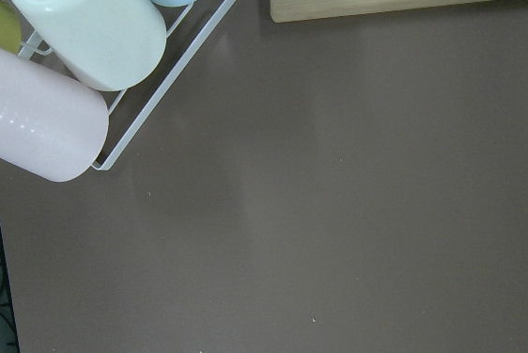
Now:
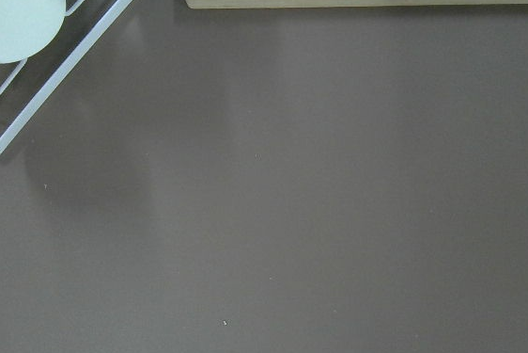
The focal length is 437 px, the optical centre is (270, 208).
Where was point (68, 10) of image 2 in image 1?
[165, 34]
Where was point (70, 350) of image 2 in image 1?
[174, 341]
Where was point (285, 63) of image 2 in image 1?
[368, 68]
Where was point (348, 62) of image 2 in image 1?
[433, 63]
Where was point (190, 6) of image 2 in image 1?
[275, 20]
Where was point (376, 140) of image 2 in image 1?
[464, 140]
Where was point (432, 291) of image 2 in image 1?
[526, 293]
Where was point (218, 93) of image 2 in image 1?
[303, 102]
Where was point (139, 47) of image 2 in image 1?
[229, 63]
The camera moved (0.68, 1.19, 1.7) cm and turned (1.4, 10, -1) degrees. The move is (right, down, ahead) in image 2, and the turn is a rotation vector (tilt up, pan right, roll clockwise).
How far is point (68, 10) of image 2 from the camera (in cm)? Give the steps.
In image 1: (165, 34)
Lens distortion: small
Without the rotation = (165, 34) rotated by (-1.4, -10, 1) degrees = (85, 34)
Shift in y = 34 - 10 = 24 px
Pixels from centre = 34 - 208 = -174 px
Depth = (focal length * move down - pixels from centre * move ahead) / shift = (437 * 1.19 - (-174) * 1.7) / 24 = (520.03 - (-295.8)) / 24 = 815.83 / 24 = 34.0 cm
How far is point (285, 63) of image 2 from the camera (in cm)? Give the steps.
In image 1: (368, 68)
Lens distortion: small
Without the rotation = (368, 68) rotated by (-1.4, -10, 1) degrees = (292, 84)
Shift in y = 84 - 63 = 21 px
Pixels from centre = 84 - 208 = -124 px
Depth = (focal length * move down - pixels from centre * move ahead) / shift = (437 * 1.19 - (-124) * 1.7) / 21 = (520.03 - (-210.8)) / 21 = 730.83 / 21 = 34.8 cm
